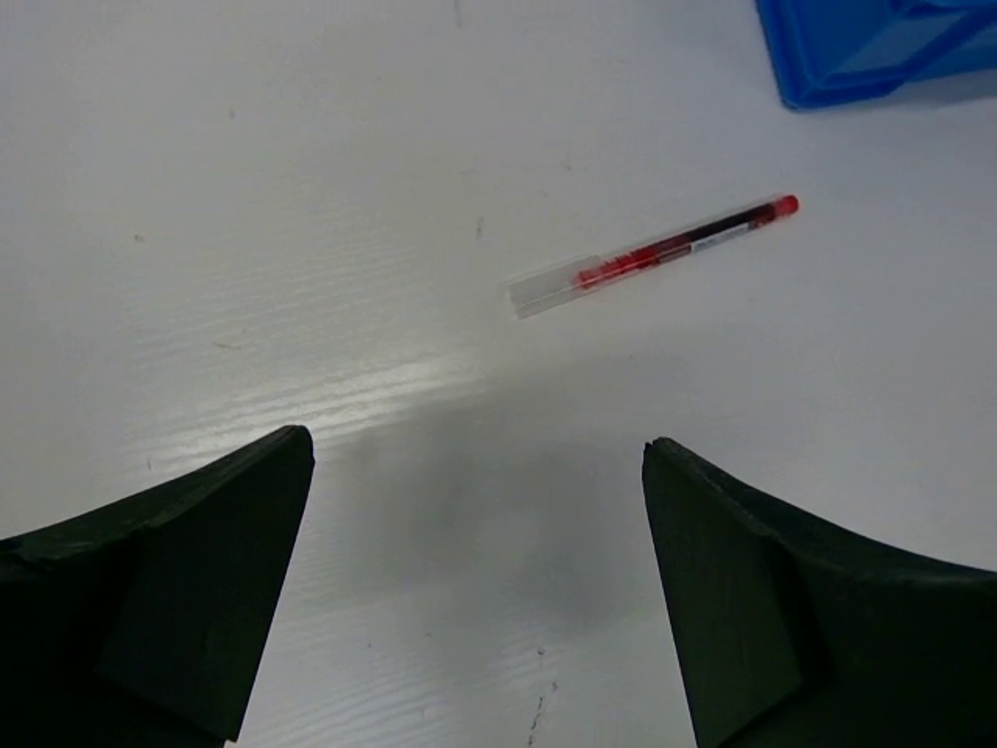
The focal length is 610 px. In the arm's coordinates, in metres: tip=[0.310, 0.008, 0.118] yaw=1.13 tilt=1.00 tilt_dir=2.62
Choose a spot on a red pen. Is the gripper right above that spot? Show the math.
Red pen: at (655, 254)
Going straight down, the gripper lands at: (451, 448)
Offset right in the image ≈ 0.089 m
Offset up in the image ≈ 0.086 m
Image right, in the arm's axes = (cos(yaw), sin(yaw)) = (cos(1.13), sin(1.13)) = (0.427, 0.904)
Image up, in the arm's axes = (-sin(yaw), cos(yaw)) = (-0.904, 0.427)
Move = offset right * image right + offset up * image up = 0.089 * (0.427, 0.904) + 0.086 * (-0.904, 0.427) = (-0.040, 0.117) m
New position = tip + move = (0.310, 0.008) + (-0.040, 0.117) = (0.270, 0.125) m
Distance to move = sqrt((-0.040)^2 + 0.117^2) = 0.124 m
Lined up (within 0.02 m)? 0.124 >= 0.02, so no
